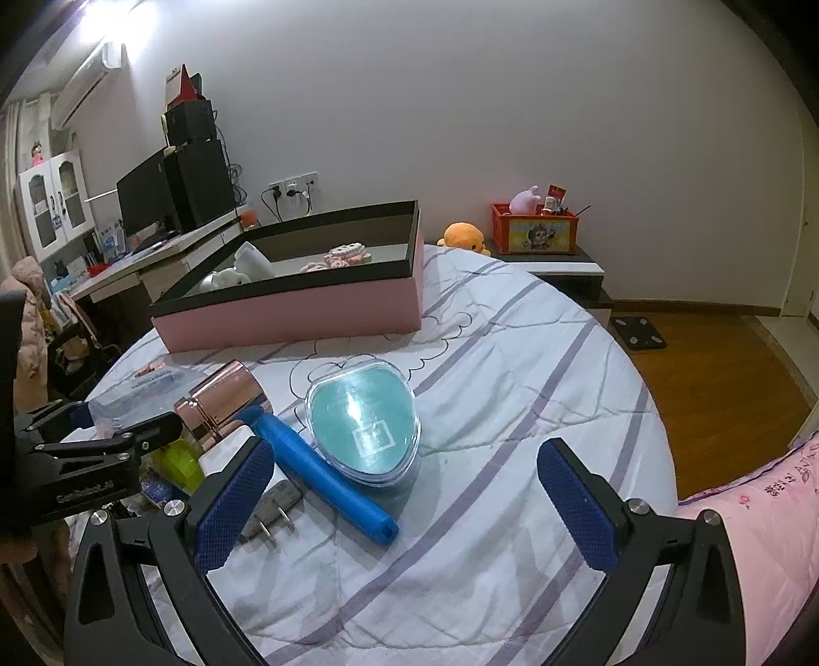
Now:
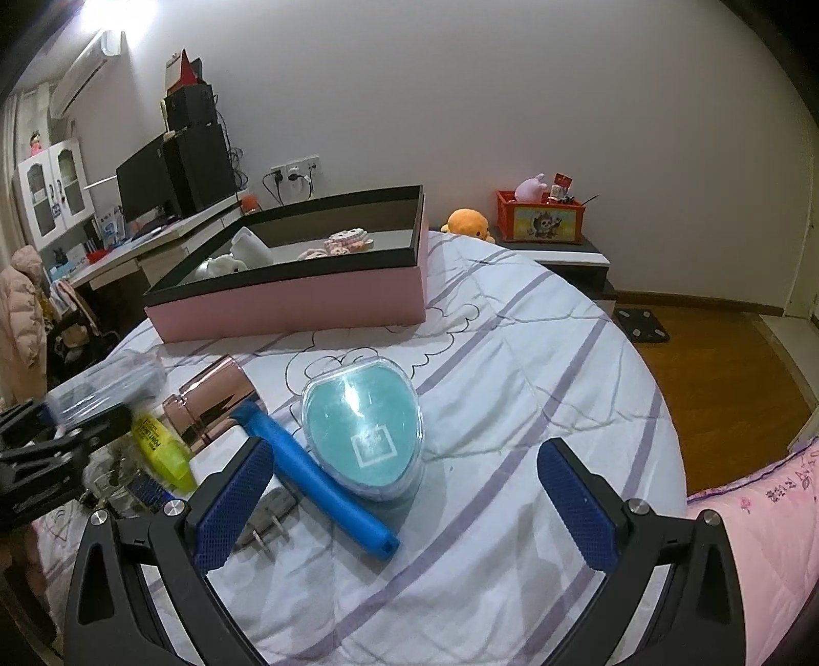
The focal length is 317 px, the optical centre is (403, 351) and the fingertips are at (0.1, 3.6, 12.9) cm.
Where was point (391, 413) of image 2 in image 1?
[389, 409]
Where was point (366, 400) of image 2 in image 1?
[366, 398]
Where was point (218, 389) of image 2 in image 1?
[227, 390]
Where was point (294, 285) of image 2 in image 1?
[295, 297]
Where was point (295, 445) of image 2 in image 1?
[300, 442]
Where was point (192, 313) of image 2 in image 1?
[198, 323]
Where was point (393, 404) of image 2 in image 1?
[391, 401]
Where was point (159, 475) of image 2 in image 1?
[169, 474]
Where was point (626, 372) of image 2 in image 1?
[612, 370]
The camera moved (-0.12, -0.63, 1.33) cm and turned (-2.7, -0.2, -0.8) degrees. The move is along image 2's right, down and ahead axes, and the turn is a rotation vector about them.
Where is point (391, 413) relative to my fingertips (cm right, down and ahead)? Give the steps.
In image 1: (389, 409)
Lens distortion: small
With the camera's turn undone = (389, 409) rotated by (2.7, 0.2, 0.8) degrees = (390, 393)
Disparity in y = 393 - 413 = -20 px
Pixels from centre = 393 - 351 = 42 px
Depth = (focal length * move down - pixels from centre * move ahead) / disparity = (317 * (-0.63) - 42 * 1.33) / (-20) = (-199.71 - 55.86) / (-20) = -255.57 / (-20) = 12.8 cm
Right of the camera = (x - centre x) * depth / focal length = (391 - 403) * 12.8 / 317 = -0.5 cm
Down from the camera = (y - centre y) * depth / focal length = (413 - 351) * 12.8 / 317 = 2.5 cm
From the fingertips = (right, down, depth) - fingertips = (-0.5, 2.5, 12.8) - (0.1, 3.6, 12.9) = (-0.6, -1.1, -0.1) cm
Between the fingers? maybe
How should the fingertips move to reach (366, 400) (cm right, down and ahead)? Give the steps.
In image 1: (366, 398)
Lens distortion: small
With the camera's turn undone = (366, 398) rotated by (2.7, 0.2, 0.8) degrees = (367, 382)
Disparity in y = 382 - 400 = -18 px
Pixels from centre = 382 - 351 = 31 px
Depth = (focal length * move down - pixels from centre * move ahead) / disparity = (317 * (-0.63) - 31 * 1.33) / (-18) = (-199.71 - 41.23) / (-18) = -240.94 / (-18) = 13.4 cm
Right of the camera = (x - centre x) * depth / focal length = (366 - 403) * 13.4 / 317 = -1.6 cm
Down from the camera = (y - centre y) * depth / focal length = (400 - 351) * 13.4 / 317 = 2.1 cm
From the fingertips = (right, down, depth) - fingertips = (-1.6, 2.1, 13.4) - (0.1, 3.6, 12.9) = (-1.7, -1.5, 0.5) cm
Between the fingers? maybe
